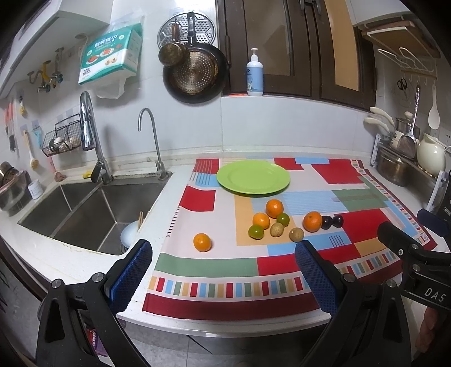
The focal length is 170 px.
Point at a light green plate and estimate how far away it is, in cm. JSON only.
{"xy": [252, 177], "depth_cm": 51.9}
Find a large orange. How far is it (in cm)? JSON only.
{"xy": [312, 222], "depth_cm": 30.0}
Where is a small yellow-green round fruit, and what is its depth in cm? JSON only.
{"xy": [296, 233], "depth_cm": 28.8}
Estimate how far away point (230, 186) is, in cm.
45.8
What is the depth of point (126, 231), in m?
0.52
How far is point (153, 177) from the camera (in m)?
0.60
